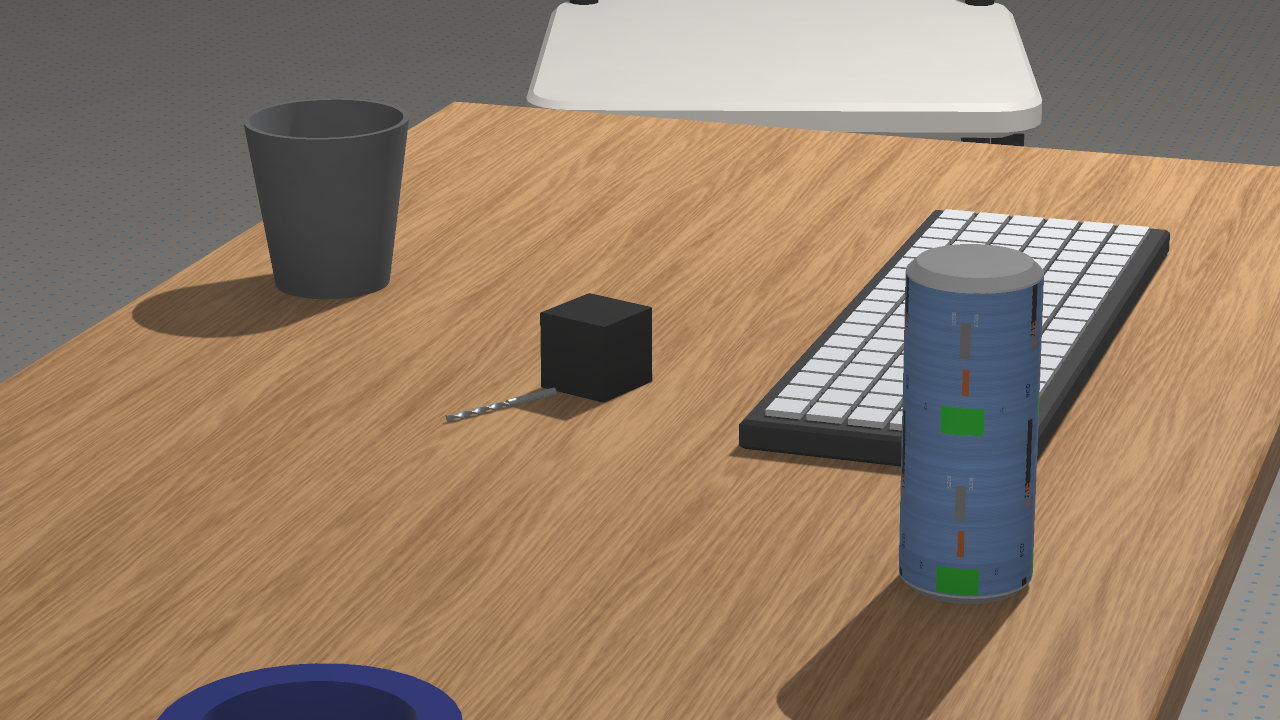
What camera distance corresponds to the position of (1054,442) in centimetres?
139.6

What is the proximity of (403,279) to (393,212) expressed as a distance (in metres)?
0.044

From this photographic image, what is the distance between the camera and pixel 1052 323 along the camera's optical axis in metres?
1.503

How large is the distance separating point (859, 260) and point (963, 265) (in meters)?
0.466

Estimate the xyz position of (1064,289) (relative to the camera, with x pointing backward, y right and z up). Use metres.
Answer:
(-1.555, 0.212, 0.035)

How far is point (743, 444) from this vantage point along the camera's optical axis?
138.8 centimetres

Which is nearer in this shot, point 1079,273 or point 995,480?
point 995,480

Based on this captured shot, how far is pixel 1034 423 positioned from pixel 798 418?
0.635 feet

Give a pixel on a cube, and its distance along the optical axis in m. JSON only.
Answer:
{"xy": [596, 347], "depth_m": 1.442}

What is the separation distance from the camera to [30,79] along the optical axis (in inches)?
183.78

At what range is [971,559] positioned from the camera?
121.3 cm

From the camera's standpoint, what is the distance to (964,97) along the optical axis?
2639 millimetres

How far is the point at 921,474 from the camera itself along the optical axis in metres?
1.212

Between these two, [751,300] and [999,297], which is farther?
[751,300]

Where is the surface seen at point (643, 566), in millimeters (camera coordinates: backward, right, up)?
(-1262, 1, -84)

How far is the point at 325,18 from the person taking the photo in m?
5.054

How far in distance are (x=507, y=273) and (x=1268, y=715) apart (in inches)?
44.66
